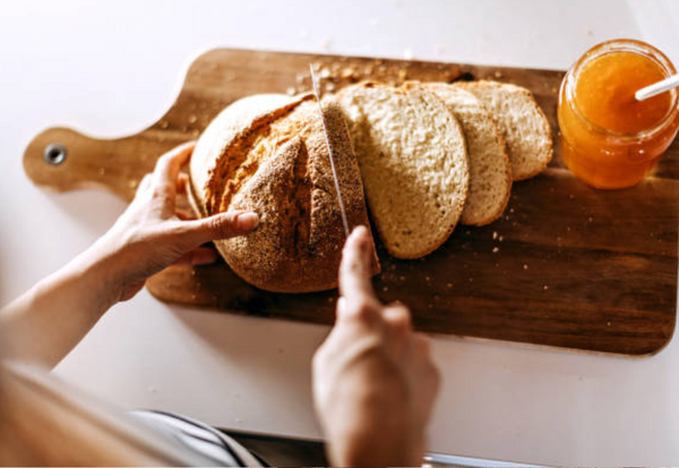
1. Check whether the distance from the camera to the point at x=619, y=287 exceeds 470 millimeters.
Yes
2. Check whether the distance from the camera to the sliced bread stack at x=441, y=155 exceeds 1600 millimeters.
No
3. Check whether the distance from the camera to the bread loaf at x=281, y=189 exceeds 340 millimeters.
Yes
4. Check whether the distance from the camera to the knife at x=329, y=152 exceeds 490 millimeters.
Yes
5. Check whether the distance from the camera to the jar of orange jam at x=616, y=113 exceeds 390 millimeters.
Yes
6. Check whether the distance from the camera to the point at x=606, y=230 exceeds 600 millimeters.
Yes
